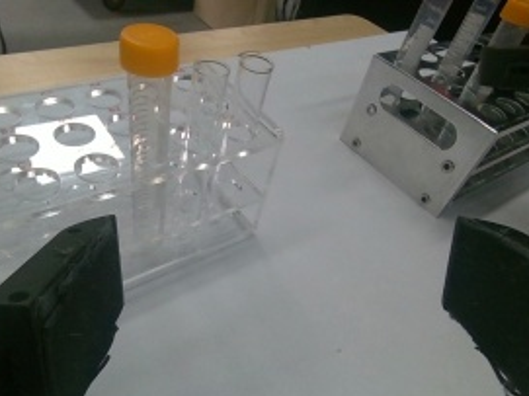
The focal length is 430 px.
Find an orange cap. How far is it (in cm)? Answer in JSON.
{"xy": [149, 41], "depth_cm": 14.5}
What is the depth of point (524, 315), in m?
0.076
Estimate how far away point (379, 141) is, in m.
0.319
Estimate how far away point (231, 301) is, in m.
0.225
